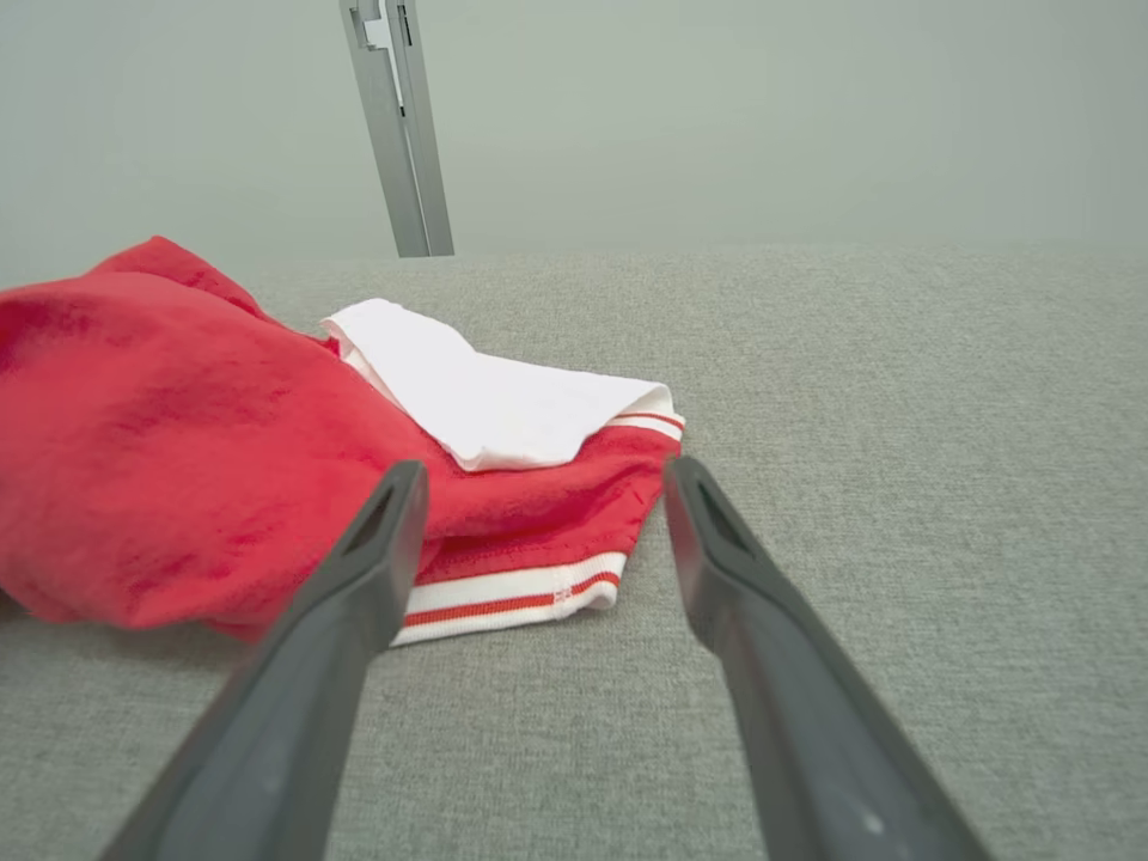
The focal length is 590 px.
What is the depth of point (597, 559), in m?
0.176
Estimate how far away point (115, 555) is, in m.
0.145
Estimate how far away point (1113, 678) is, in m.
0.147
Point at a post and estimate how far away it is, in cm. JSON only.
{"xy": [397, 130], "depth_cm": 64.2}
